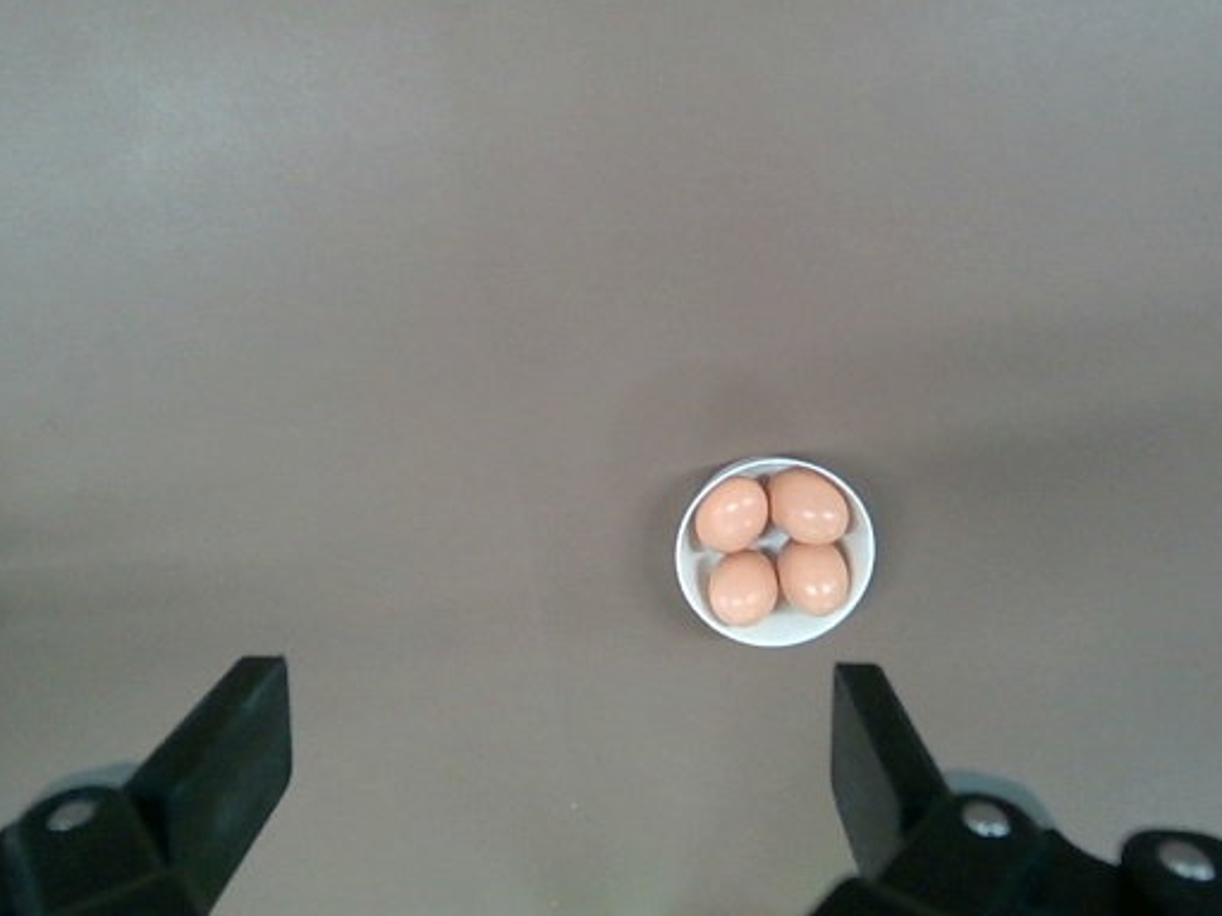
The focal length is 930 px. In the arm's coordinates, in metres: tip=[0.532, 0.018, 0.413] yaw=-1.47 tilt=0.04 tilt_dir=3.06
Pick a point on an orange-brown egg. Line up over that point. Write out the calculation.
Orange-brown egg: pixel (811, 570)
Where the gripper would land: (609, 342)
Offset right in the image ≈ 0.116 m
Offset up in the image ≈ -0.130 m
Image right, in the arm's axes = (cos(yaw), sin(yaw)) = (cos(-1.47), sin(-1.47)) = (0.101, -0.995)
Image up, in the arm's axes = (-sin(yaw), cos(yaw)) = (0.995, 0.101)
Move = offset right × image right + offset up × image up = 0.116 × (0.101, -0.995) + (-0.130) × (0.995, 0.101) = (-0.118, -0.129) m
Target = tip + move = (0.532, 0.018) + (-0.118, -0.129) = (0.414, -0.111) m
Length of the move = √((-0.118)² + (-0.129)²) = 0.175 m
Lined up to begin with (within 0.02 m)? 0.175 ≥ 0.02, so no
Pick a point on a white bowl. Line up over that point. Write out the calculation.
White bowl: pixel (785, 627)
Where the gripper would land: (609, 342)
Offset right in the image ≈ 0.104 m
Offset up in the image ≈ -0.171 m
Image right, in the arm's axes = (cos(yaw), sin(yaw)) = (cos(-1.47), sin(-1.47)) = (0.101, -0.995)
Image up, in the arm's axes = (-sin(yaw), cos(yaw)) = (0.995, 0.101)
Move = offset right × image right + offset up × image up = 0.104 × (0.101, -0.995) + (-0.171) × (0.995, 0.101) = (-0.160, -0.121) m
Target = tip + move = (0.532, 0.018) + (-0.160, -0.121) = (0.372, -0.103) m
Length of the move = √((-0.160)² + (-0.121)²) = 0.201 m
Lined up to begin with (within 0.02 m)? 0.201 ≥ 0.02, so no
